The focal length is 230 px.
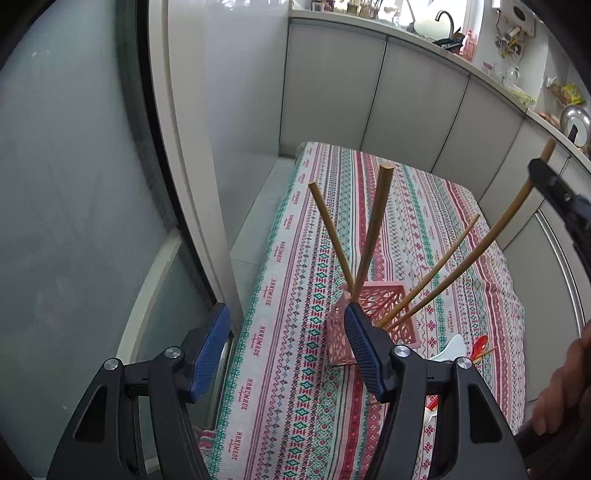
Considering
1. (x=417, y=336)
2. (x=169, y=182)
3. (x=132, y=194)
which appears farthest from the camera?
(x=417, y=336)

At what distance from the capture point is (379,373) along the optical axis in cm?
6.6

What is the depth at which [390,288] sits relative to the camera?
0.745ft

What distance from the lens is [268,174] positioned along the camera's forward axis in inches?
40.08

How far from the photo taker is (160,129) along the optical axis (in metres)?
0.124

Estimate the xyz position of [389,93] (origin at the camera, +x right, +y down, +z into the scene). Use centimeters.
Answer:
(43.3, -66.8, 73.2)

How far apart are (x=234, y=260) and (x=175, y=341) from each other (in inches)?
20.27

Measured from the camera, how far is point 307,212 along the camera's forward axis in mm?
429

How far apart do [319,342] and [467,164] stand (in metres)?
1.200

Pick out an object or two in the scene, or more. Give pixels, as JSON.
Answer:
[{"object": "pink basket", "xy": [374, 316]}]

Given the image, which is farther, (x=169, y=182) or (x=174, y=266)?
(x=174, y=266)

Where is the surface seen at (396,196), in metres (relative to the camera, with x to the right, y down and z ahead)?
(0.261, -0.130, 0.498)

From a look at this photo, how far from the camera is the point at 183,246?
0.213 m

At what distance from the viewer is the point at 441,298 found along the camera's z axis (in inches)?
12.96

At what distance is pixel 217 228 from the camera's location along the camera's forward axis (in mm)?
285

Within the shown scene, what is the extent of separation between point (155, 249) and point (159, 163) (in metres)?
0.079

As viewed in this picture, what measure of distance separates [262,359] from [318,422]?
10.9 centimetres

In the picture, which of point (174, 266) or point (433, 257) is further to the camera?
point (433, 257)
